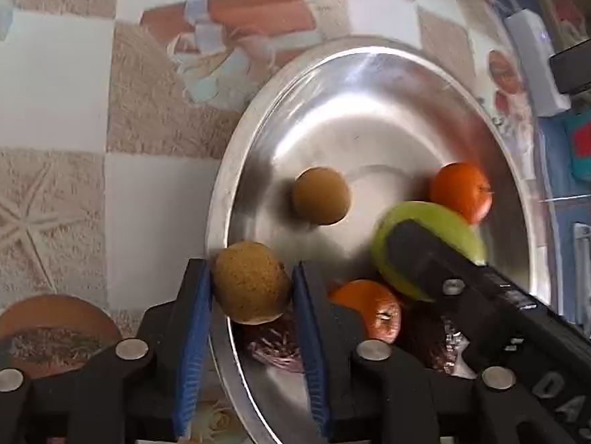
1.3 centimetres wide hole, the small brown fruit pass or not
Return a boolean.
false
how far apart the small brown fruit @ (321, 195) and the steel bowl @ (241, 158)
No need to be exact. Don't use digits.
five centimetres
How far into the scene is the checked tablecloth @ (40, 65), counting from the camera? No need to be exact. Don't use digits.
fifteen centimetres
